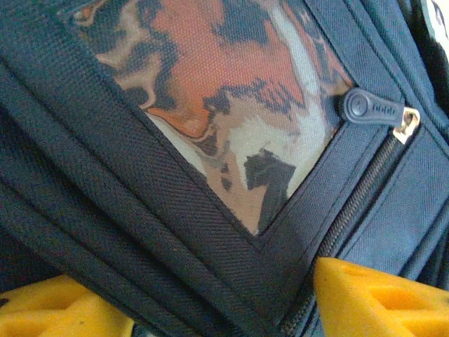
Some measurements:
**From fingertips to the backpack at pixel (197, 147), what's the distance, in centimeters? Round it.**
4 centimeters away.

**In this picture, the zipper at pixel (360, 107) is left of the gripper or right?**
Pretty sure it's right.

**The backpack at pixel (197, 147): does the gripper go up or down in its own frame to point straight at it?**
The gripper should go up.

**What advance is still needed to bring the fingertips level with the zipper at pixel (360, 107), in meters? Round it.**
0.05 meters along the approach axis.

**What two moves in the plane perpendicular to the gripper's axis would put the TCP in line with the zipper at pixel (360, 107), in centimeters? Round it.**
Go 6 centimeters right and 4 centimeters up.

